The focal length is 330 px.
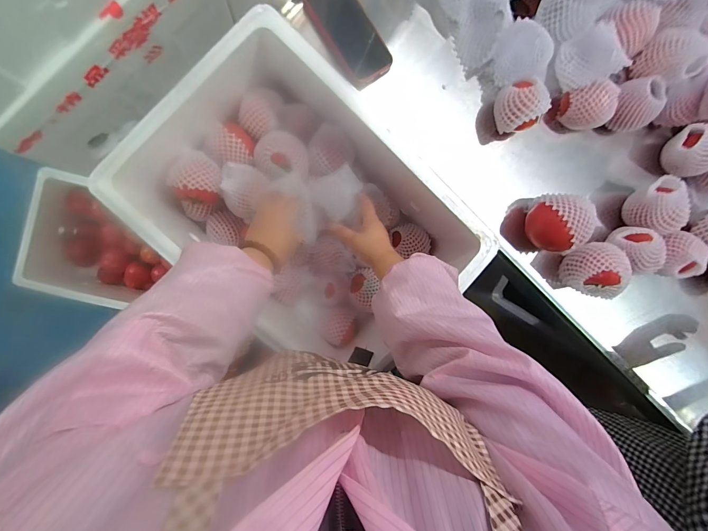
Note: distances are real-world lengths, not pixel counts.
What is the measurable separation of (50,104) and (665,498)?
123.5 centimetres

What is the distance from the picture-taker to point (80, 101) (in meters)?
0.602

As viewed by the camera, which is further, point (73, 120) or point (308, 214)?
point (73, 120)

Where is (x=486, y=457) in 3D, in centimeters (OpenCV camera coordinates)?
(10.3, 14.9, 25.9)

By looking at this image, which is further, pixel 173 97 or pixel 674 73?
pixel 674 73

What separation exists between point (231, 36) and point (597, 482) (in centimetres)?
61.3

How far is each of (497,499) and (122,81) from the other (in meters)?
0.863

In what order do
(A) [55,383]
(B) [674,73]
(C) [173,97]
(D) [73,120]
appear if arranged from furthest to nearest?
(D) [73,120], (B) [674,73], (C) [173,97], (A) [55,383]

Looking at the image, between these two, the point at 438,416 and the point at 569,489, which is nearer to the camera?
the point at 569,489

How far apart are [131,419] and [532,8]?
2.494 feet

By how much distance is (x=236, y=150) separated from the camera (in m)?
0.550

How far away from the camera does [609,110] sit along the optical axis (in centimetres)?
53.4

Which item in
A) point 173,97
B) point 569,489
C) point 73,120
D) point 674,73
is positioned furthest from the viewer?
point 73,120

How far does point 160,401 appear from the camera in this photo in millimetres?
256

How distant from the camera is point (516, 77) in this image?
52.2cm

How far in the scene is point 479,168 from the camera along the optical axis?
0.632 meters

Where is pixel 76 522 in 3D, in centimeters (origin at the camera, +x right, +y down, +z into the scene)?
(-13.8, 12.8, 16.2)

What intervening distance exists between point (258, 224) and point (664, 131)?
747 mm

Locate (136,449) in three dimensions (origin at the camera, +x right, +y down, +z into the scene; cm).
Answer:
(-13.7, 11.5, 20.4)

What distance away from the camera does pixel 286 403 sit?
0.860 feet

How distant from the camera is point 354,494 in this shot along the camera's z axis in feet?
0.613

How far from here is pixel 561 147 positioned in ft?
1.909

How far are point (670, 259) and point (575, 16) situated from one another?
1.367ft
